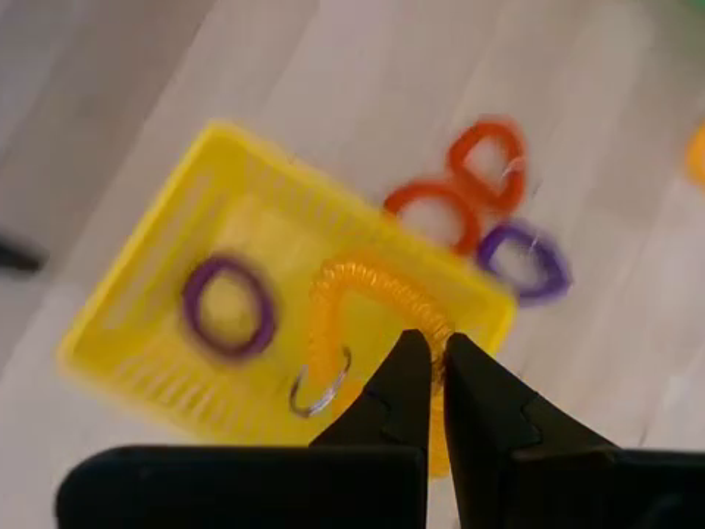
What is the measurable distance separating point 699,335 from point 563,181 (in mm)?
141

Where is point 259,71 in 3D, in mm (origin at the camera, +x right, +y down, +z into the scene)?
(-54, -114, 286)

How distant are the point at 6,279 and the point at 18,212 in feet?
0.116

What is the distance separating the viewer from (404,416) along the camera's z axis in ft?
0.218

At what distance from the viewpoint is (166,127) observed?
274mm

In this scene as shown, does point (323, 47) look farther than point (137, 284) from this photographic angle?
Yes

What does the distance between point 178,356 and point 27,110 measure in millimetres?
154

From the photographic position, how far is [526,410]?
0.067 m

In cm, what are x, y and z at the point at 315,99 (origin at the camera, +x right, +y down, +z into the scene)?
(-2.2, -9.9, 28.8)

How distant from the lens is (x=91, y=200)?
10.34 inches

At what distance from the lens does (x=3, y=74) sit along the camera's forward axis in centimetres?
26.5

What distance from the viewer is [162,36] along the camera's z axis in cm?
28.0

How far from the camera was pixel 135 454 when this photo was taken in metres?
0.037

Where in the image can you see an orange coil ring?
(366, 300)

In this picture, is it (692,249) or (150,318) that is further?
(692,249)

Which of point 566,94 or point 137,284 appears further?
point 566,94

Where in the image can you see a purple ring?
[225,307]

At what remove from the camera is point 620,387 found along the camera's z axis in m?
0.291

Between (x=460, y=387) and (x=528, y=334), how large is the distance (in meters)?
0.228
